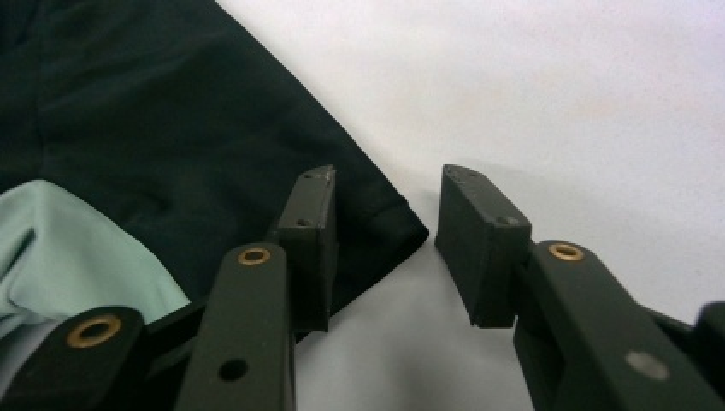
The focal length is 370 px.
the point at (594, 165) vs the point at (347, 33) nearer: The point at (594, 165).
the point at (139, 84) camera distance: 5.2 inches.
camera depth of the point at (192, 141): 4.9 inches.
